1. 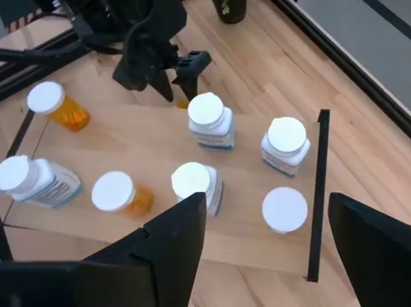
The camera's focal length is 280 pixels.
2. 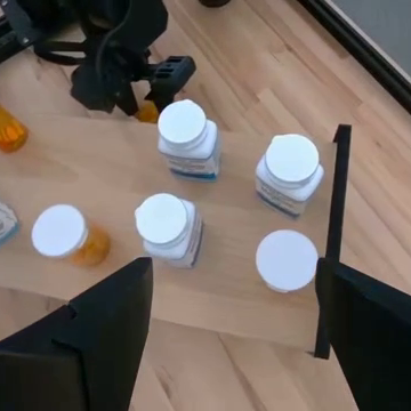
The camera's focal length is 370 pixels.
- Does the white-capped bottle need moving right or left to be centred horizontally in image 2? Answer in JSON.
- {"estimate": "left"}
